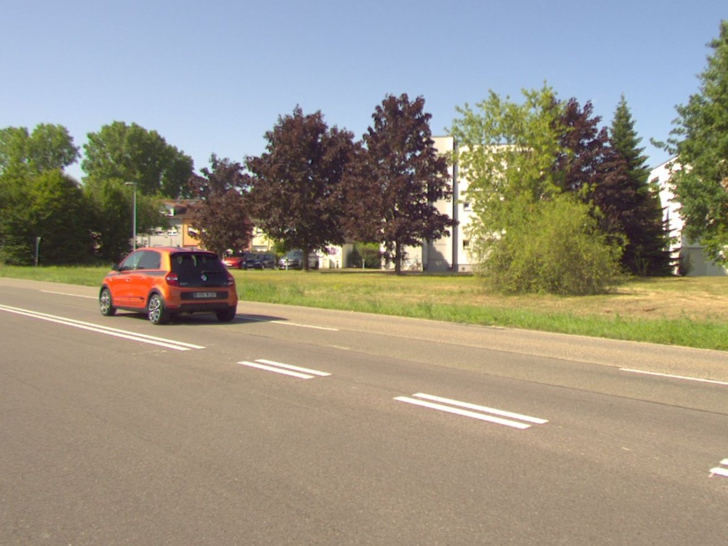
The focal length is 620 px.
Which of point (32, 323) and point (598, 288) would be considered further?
point (598, 288)

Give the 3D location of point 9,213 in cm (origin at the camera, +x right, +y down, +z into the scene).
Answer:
(-3326, -560, 6273)

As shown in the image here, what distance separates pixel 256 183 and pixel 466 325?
92.3 feet

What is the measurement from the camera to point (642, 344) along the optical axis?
1016cm

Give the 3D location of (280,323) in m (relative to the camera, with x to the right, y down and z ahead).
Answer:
(-1.60, 0.96, 12.35)

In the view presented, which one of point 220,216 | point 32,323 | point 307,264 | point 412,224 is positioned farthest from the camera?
point 220,216

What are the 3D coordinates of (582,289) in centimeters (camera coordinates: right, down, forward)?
(693, 53, 1885)

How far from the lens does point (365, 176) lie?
3388cm

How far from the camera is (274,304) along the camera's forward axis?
11906 mm

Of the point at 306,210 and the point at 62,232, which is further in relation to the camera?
the point at 62,232

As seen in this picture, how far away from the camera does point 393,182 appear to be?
32.0 metres

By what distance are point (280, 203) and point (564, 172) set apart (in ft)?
62.8

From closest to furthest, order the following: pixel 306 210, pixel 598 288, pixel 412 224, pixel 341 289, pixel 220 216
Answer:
1. pixel 598 288
2. pixel 341 289
3. pixel 412 224
4. pixel 306 210
5. pixel 220 216

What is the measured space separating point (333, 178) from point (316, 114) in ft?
14.3

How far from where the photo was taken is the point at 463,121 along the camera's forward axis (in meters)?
28.8

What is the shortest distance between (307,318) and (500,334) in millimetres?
4979

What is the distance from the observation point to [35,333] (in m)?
11.8

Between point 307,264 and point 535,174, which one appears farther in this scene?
point 307,264

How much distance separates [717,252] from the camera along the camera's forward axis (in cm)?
3768

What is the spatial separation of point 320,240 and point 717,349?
29602mm

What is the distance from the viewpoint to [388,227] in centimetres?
3359

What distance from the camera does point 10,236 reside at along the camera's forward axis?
65357 mm

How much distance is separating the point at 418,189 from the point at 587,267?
13929 millimetres
